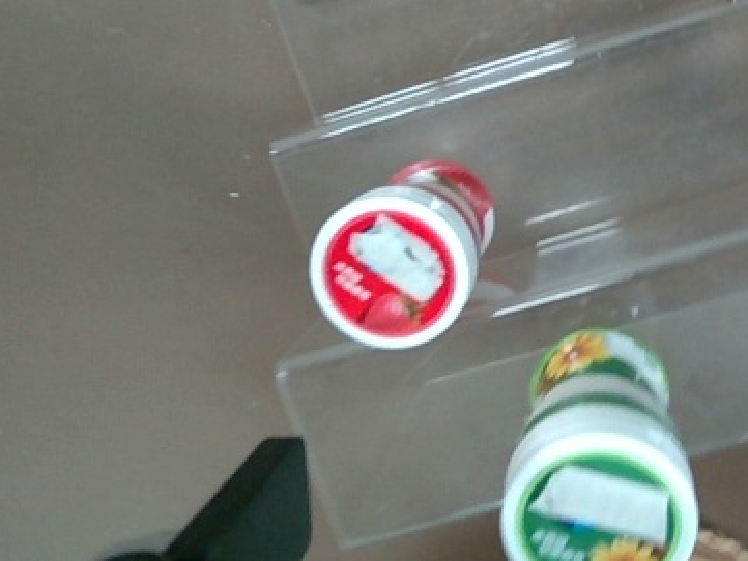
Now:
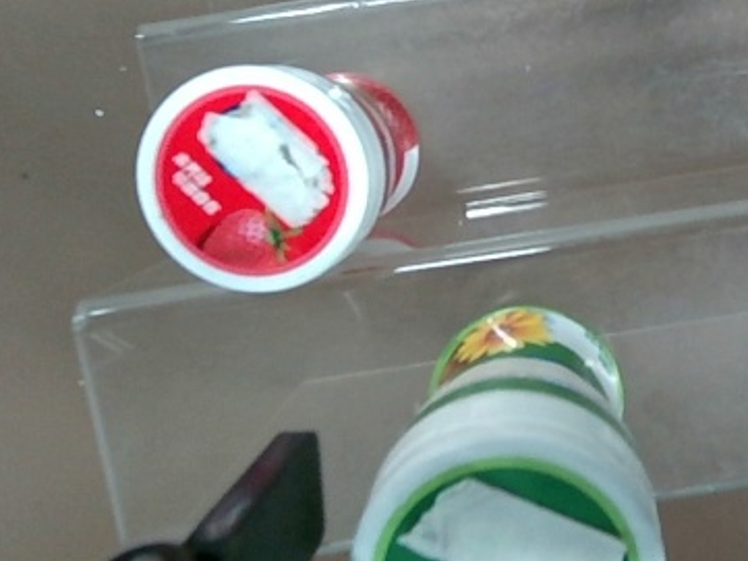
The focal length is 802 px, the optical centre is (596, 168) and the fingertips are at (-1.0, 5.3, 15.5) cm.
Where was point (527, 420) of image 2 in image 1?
[599, 424]
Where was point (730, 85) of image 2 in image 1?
[727, 125]
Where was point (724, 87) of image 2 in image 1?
[722, 127]
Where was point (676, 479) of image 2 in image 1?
[714, 436]
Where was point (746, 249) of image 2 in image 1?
[745, 267]
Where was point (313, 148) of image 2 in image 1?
[427, 247]
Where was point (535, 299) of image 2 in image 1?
[597, 317]
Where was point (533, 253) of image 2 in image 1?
[592, 289]
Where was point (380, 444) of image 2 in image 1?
[501, 435]
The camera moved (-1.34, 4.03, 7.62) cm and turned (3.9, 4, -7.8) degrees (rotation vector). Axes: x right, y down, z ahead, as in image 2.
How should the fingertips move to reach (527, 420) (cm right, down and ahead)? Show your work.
Same point in image 1: (599, 424)
Lens distortion: small
Corrected for the turn = (599, 424) rotated by (-3.9, -4, 7.8) degrees = (503, 481)
Parallax in y = 481 − 420 = 61 px
Pixels from centre = 481 − 168 = 313 px
Depth = (focal length × move down − pixels from centre × move ahead) ÷ parallax = (802 × 4.03 − 313 × 7.62) ÷ 61 = (3232.06 − 2385.06) ÷ 61 = 847 ÷ 61 = 13.9 cm
Right of the camera = (x − centre x) × depth ÷ focal length = (527 − 596) × 13.9 ÷ 802 = -1.2 cm
Down from the camera = (y − centre y) × depth ÷ focal length = (420 − 168) × 13.9 ÷ 802 = 4.4 cm
From the fingertips = (right, down, depth) − fingertips = (-1.2, 4.4, 13.9) − (-1.0, 5.3, 15.5) = (-0.2, -0.9, -1.6) cm
Is that point where the fingertips would close? maybe
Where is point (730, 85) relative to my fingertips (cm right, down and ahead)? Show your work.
Same point in image 1: (727, 125)
Lens distortion: small
Corrected for the turn = (727, 125) rotated by (-3.9, -4, 7.8) degrees = (671, 194)
Parallax in y = 194 − 85 = 109 px
Pixels from centre = 194 − 168 = 26 px
Depth = (focal length × move down − pixels from centre × move ahead) ÷ parallax = (802 × 4.03 − 26 × 7.62) ÷ 109 = (3232.06 − 198.12) ÷ 109 = 3033.94 ÷ 109 = 27.8 cm
Right of the camera = (x − centre x) × depth ÷ focal length = (730 − 596) × 27.8 ÷ 802 = 4.6 cm
Down from the camera = (y − centre y) × depth ÷ focal length = (85 − 168) × 27.8 ÷ 802 = -2.9 cm
From the fingertips = (right, down, depth) − fingertips = (4.6, -2.9, 27.8) − (-1.0, 5.3, 15.5) = (5.6, -8.2, 12.3) cm
Is that point where the fingertips would close? no
